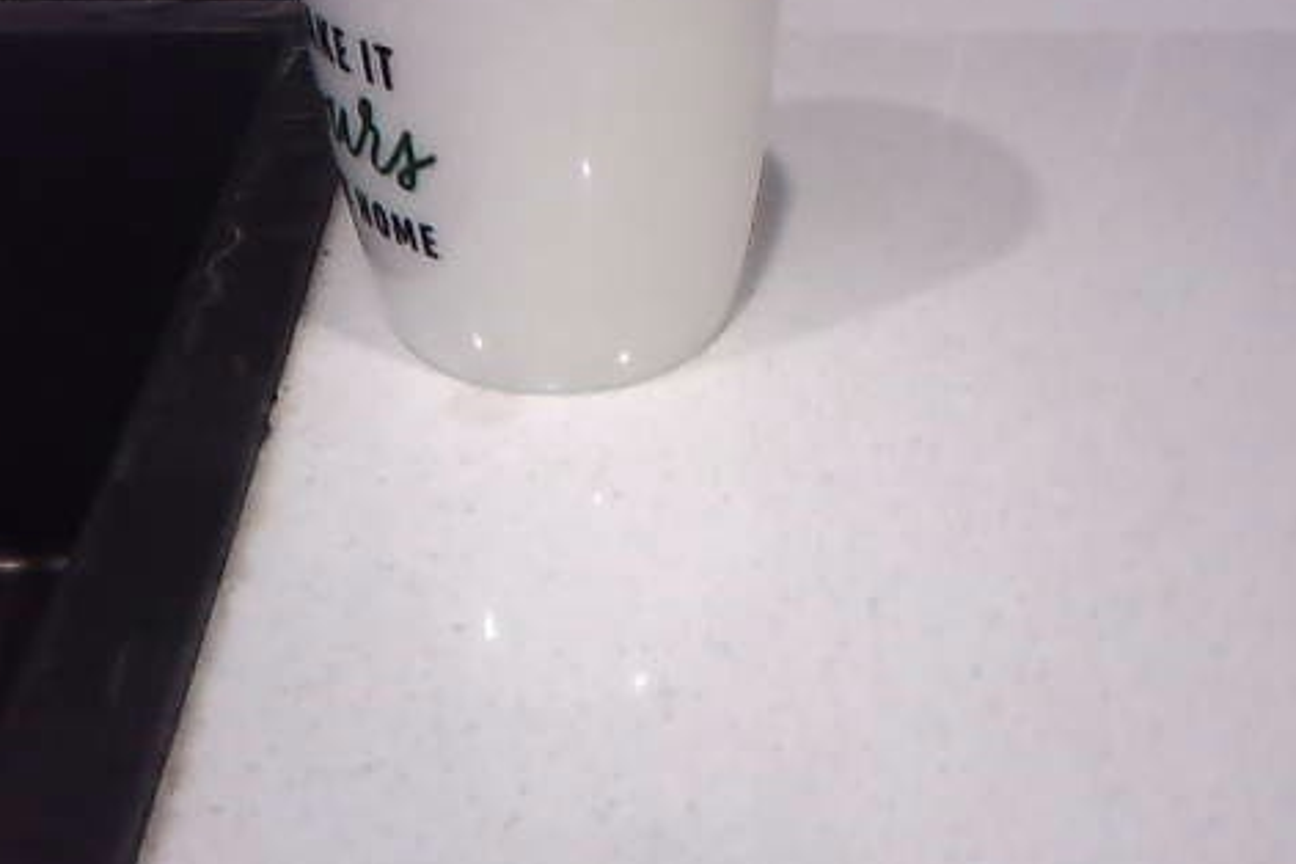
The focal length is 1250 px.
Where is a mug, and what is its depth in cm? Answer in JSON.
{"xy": [562, 119], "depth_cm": 20.8}
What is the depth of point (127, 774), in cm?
17.4
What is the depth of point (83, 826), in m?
0.17
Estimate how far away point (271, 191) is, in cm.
29.3
